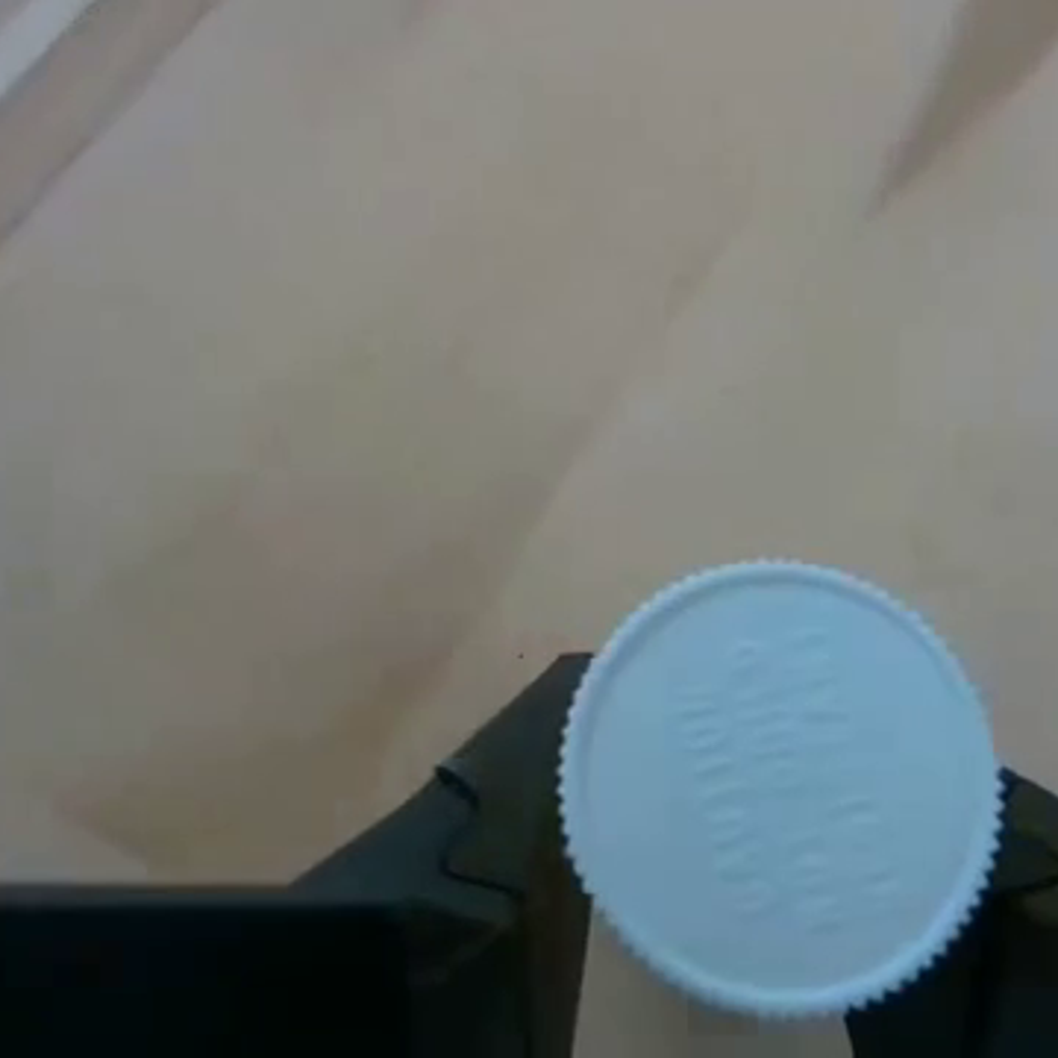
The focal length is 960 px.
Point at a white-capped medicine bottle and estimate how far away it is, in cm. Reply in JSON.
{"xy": [774, 780], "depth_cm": 6.0}
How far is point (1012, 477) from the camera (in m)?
0.145
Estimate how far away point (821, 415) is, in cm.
14.1
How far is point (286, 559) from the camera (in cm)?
12.3
